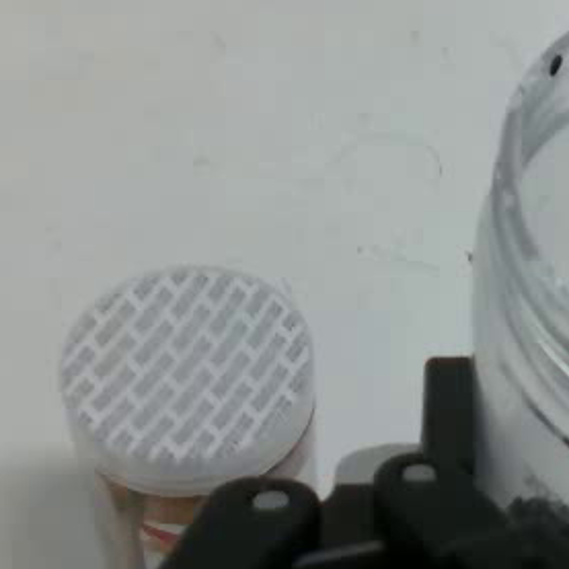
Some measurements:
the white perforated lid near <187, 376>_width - 2.4 in.
